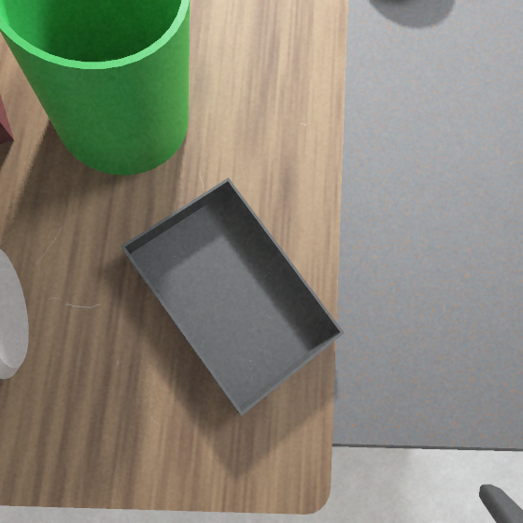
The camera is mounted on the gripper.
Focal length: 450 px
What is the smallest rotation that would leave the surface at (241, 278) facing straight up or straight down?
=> 0°.
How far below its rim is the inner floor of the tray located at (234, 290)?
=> 0.7 in.
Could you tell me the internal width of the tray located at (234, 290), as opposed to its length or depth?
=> 2.7 in.
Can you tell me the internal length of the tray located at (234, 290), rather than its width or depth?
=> 4.2 in.
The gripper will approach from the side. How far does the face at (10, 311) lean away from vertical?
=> 0°.
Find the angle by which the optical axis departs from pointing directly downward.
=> 15°.
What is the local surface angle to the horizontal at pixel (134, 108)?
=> 90°.
